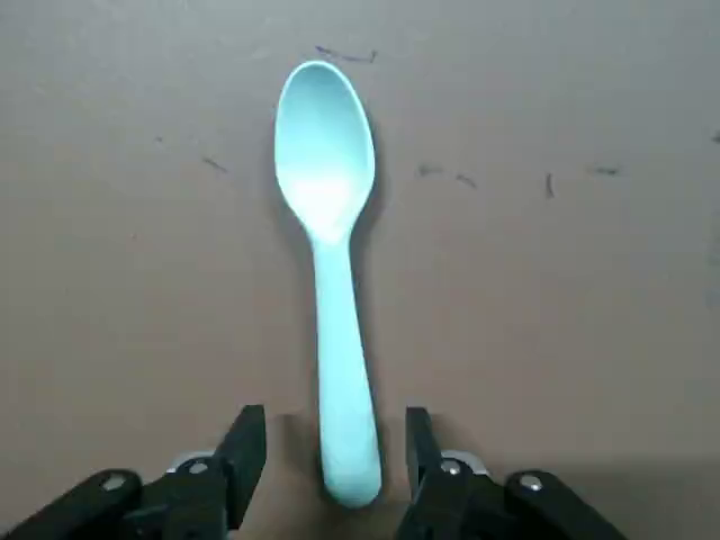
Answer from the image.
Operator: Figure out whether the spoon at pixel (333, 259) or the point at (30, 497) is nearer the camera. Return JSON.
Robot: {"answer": "spoon at pixel (333, 259)"}
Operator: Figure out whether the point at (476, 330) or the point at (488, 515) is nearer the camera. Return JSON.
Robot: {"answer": "point at (488, 515)"}
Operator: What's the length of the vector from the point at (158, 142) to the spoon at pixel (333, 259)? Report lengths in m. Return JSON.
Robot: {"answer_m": 0.076}
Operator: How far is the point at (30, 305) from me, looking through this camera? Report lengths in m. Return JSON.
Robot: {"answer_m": 0.166}
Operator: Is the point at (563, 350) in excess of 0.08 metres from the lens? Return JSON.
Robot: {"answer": true}
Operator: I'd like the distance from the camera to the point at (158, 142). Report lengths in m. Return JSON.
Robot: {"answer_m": 0.153}
